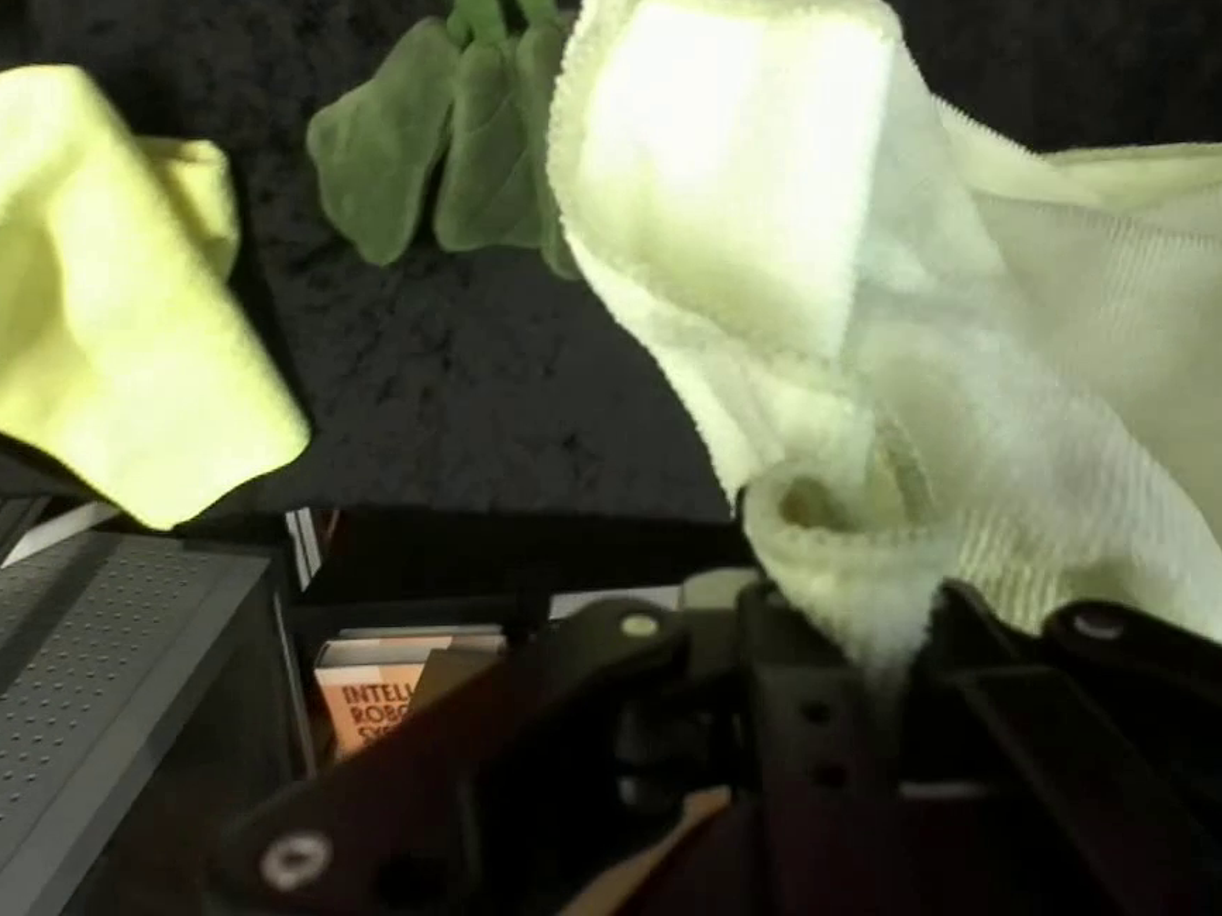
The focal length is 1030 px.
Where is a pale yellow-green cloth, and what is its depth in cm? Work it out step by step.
Position in the image: (88, 347)
Edge pixels: (39, 449), (206, 141)
Span in the image = sqrt((206 - 39)^2 + (449 - 141)^2) = 350 px
True span ≈ 13.5 cm
Depth = focal length * true span / span in the image = 1030 * 13.5 / 350 = 39.7 cm
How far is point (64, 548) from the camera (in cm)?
150.4
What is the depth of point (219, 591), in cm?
141.9
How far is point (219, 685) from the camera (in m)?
1.35
